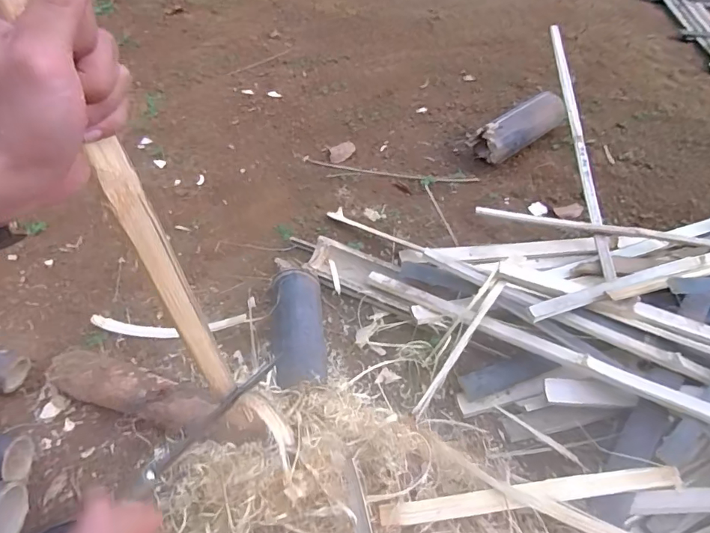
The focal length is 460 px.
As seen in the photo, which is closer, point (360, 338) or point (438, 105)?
point (360, 338)

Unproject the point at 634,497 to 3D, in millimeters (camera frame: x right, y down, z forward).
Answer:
(396, 327, 658)

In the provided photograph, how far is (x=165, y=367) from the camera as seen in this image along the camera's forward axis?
2.574ft

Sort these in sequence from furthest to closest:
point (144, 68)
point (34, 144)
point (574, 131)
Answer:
point (144, 68), point (574, 131), point (34, 144)

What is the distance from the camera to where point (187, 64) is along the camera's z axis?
1445 millimetres

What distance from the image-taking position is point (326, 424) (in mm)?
690

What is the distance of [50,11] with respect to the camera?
0.21 metres

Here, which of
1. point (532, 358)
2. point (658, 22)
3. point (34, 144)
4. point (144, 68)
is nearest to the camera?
point (34, 144)

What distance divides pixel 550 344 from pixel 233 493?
0.55 metres

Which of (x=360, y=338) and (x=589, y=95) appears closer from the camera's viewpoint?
(x=360, y=338)

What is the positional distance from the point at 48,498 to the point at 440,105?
1.31 metres

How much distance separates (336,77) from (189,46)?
483mm

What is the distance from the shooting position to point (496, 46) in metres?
1.69

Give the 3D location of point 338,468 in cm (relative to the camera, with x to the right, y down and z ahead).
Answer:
(-2.3, 27.3, 62.7)

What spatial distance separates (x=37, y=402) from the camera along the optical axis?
717 millimetres

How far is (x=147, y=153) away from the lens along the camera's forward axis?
1.16 meters

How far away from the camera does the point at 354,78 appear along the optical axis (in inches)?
58.87

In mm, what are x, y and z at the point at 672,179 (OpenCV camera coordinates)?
(885, -244, 1298)

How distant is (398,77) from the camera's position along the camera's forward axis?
150.6 cm

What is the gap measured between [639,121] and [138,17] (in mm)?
1678

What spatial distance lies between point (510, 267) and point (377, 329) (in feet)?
0.89

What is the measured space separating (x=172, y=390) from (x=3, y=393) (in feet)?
0.89
